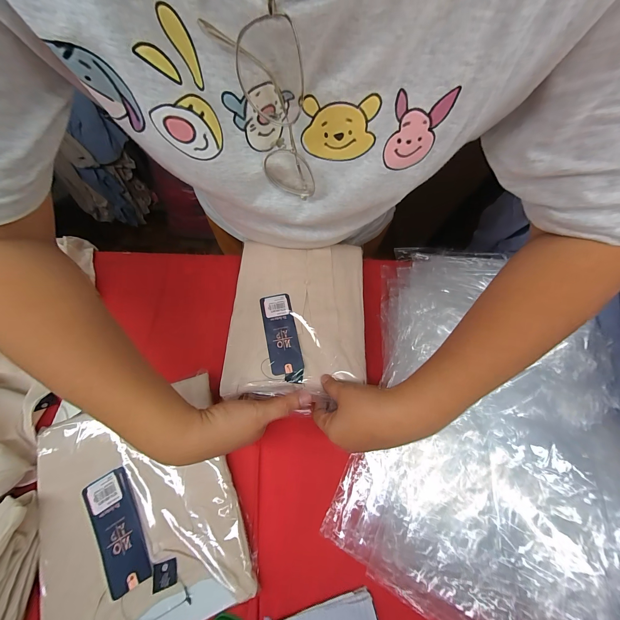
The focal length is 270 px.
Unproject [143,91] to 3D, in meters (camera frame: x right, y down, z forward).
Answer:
(-0.100, -0.132, 0.160)

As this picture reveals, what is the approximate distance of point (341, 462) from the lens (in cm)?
36.2

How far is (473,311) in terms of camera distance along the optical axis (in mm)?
269

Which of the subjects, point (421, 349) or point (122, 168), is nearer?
point (421, 349)

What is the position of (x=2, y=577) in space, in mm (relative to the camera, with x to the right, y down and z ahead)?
(-314, 274, 271)

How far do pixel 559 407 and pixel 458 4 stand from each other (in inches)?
18.13

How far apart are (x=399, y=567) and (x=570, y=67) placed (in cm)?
47.2

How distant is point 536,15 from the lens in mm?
135

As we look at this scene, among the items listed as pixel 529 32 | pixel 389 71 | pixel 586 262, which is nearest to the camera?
pixel 529 32

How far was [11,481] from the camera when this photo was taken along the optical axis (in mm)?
311

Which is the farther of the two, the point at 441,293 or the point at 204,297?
the point at 204,297

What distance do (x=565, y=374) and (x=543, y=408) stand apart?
2.38 inches

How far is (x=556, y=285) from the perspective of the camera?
0.209 meters

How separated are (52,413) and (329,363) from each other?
39.7 cm

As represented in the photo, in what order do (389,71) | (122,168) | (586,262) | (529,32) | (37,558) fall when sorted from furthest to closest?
(122,168), (37,558), (586,262), (389,71), (529,32)

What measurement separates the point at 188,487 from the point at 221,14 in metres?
0.437

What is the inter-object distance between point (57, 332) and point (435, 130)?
0.320 m

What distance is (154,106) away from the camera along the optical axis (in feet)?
0.550

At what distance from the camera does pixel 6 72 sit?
0.151 m

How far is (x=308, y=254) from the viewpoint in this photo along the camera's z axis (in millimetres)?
450

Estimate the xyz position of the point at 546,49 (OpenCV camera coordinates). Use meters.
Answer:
(0.131, -0.144, 0.147)

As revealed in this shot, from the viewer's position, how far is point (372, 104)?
0.610 feet

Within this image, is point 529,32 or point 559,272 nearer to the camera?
point 529,32
